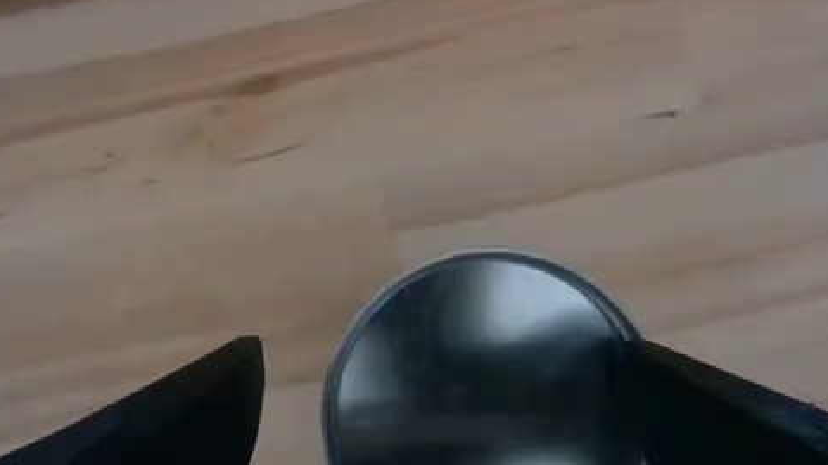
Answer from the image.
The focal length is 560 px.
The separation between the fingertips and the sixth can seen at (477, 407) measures 1 cm.
